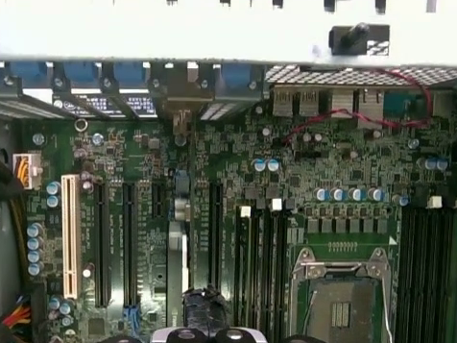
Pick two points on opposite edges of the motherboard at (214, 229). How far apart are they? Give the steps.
True size: about 31.0 cm
Opposite edges: (29, 226), (453, 235)
Apparent size = sqrt((453 - 29)^2 + (235 - 226)^2) = 424 px
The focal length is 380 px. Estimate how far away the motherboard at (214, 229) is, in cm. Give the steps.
Distance from the camera = focal length * true size / apparent size = 380 * 31.0 / 424 = 27.8 cm
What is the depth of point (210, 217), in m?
0.273
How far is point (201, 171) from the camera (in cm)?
27.2
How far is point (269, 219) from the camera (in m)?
0.273
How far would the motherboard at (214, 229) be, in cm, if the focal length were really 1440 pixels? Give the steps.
Distance from the camera = focal length * true size / apparent size = 1440 * 31.0 / 424 = 105.3 cm
